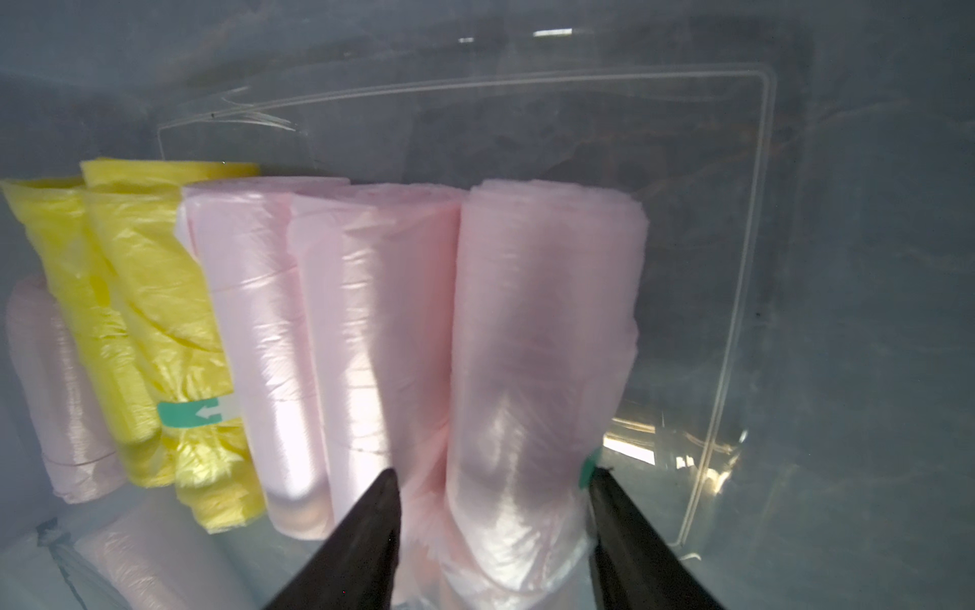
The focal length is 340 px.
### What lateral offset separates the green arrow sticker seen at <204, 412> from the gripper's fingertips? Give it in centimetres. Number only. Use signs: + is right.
-10.0

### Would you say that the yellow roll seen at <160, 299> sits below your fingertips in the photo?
No.

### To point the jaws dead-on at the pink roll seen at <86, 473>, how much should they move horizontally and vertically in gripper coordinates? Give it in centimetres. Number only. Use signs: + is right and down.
(-23.8, 8.8)

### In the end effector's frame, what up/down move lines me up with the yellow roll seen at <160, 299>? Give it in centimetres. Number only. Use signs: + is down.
-3.9

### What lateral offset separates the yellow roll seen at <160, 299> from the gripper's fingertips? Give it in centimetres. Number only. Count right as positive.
-10.5

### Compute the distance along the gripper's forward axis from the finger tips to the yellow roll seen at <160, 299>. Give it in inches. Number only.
1.3

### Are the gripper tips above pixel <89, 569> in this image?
Yes.

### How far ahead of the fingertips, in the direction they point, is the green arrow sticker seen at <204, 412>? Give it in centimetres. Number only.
2.7

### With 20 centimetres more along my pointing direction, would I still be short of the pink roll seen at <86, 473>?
No.

